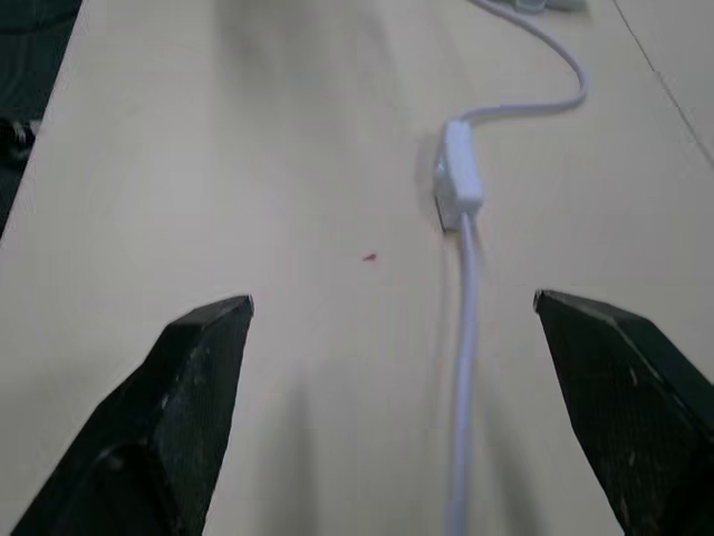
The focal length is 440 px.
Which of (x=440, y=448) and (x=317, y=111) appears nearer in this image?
(x=440, y=448)

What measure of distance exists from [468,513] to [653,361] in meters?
0.12

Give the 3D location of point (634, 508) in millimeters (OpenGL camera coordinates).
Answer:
(44, -38, -68)

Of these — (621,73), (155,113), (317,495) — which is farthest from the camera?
(621,73)

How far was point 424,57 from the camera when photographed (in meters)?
0.29

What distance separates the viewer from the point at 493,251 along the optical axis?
0.22 m

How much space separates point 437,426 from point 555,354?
0.09 metres

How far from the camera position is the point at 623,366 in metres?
0.07

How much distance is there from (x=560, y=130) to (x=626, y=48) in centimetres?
12.7

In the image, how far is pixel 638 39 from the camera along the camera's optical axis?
338 millimetres

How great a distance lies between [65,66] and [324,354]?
225mm

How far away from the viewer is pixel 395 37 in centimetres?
29.8

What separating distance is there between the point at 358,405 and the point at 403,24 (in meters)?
0.26

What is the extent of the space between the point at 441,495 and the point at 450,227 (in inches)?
4.84

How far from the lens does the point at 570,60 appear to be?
1.013ft

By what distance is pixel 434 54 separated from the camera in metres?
0.29

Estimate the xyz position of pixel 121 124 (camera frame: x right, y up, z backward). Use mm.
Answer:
(-123, 76, -232)

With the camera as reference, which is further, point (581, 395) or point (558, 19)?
point (558, 19)

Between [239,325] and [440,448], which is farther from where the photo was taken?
[440,448]

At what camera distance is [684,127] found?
294 mm

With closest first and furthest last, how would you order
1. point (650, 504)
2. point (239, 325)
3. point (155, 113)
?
point (650, 504) < point (239, 325) < point (155, 113)

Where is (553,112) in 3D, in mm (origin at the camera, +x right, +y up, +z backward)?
(130, 99, -279)

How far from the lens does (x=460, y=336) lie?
0.638ft
